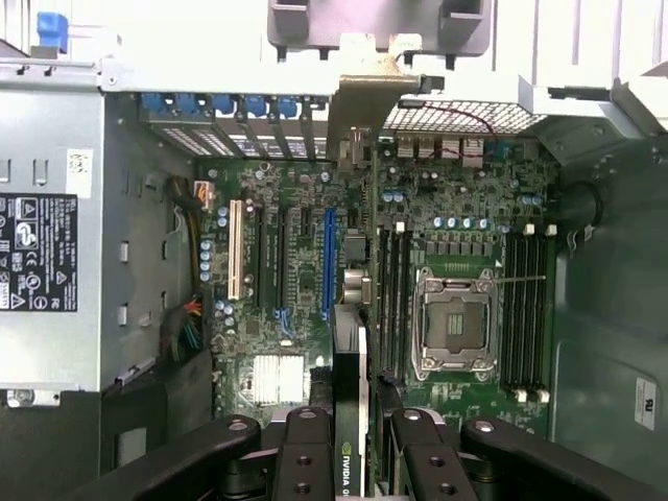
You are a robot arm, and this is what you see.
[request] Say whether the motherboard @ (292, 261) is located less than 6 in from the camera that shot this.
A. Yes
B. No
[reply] B
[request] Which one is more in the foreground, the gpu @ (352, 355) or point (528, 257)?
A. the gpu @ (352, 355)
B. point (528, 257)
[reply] A
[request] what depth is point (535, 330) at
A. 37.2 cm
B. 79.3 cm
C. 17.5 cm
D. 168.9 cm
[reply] A
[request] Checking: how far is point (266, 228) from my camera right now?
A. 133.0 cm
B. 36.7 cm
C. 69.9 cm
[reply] B
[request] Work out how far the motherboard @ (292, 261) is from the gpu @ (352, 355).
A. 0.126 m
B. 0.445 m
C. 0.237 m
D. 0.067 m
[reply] C
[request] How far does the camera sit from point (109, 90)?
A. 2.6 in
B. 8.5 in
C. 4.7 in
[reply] B
